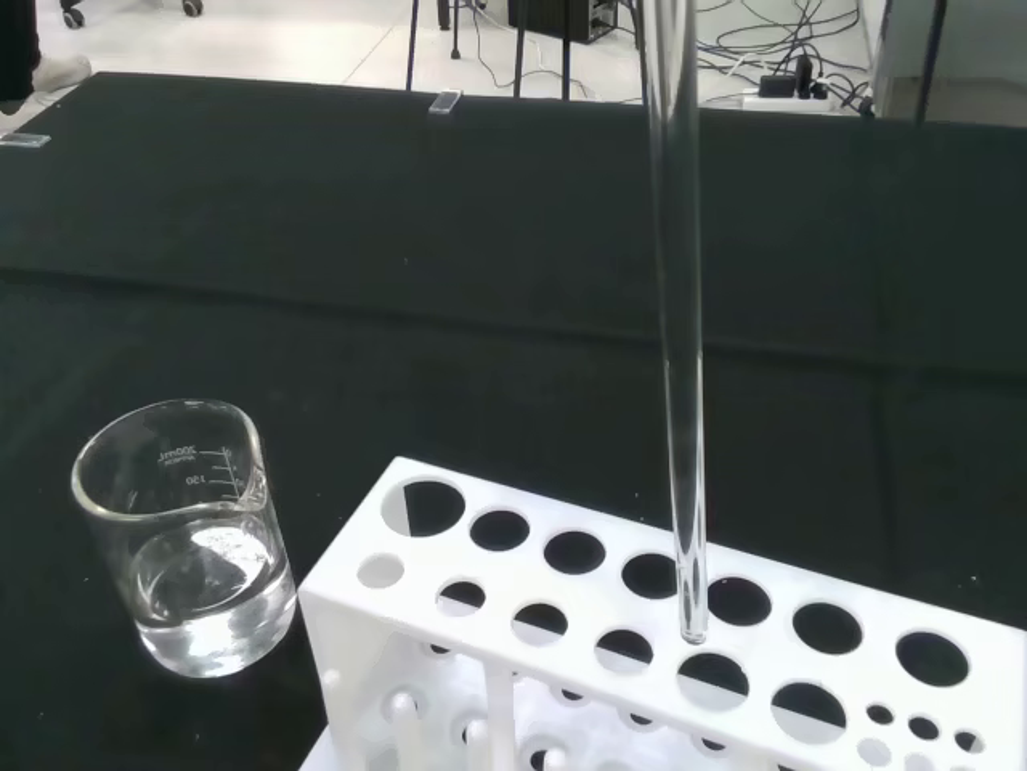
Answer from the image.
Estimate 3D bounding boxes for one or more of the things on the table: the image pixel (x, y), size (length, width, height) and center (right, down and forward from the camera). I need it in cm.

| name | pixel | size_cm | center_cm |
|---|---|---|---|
| glass beaker | [174, 495] | [6.7, 6.6, 9.9] | [-13.0, 6.6, 40.7] |

